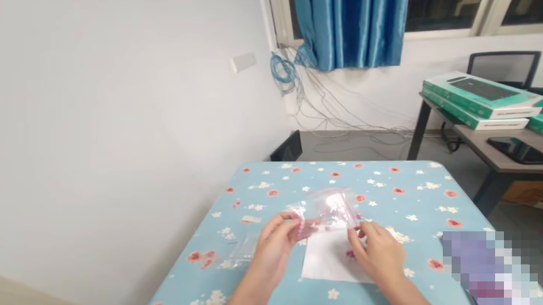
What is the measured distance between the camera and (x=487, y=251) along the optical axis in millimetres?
344

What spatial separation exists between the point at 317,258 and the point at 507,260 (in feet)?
1.04

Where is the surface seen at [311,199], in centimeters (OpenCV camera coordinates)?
(9.9, 15.1, 56.2)

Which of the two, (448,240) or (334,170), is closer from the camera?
(448,240)

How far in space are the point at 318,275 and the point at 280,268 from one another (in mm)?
114

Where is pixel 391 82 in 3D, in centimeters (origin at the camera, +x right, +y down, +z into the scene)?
(100.6, -78.3, 183.5)

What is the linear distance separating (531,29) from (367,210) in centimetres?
245.8

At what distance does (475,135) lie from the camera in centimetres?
61.3

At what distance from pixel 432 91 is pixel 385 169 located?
25.86 inches

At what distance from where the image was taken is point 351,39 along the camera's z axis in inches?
62.56

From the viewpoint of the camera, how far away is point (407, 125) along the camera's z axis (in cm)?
206.7

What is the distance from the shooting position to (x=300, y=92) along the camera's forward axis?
2047 millimetres

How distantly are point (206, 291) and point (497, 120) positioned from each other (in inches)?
36.04

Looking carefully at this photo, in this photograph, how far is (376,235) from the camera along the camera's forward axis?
0.35m

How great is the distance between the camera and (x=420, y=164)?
608 mm

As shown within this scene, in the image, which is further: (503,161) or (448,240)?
(503,161)

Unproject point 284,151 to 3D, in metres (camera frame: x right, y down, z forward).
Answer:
(0.093, -0.014, 1.508)

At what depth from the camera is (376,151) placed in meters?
1.89

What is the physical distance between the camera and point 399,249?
339mm

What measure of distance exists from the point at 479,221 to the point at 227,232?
51.9cm
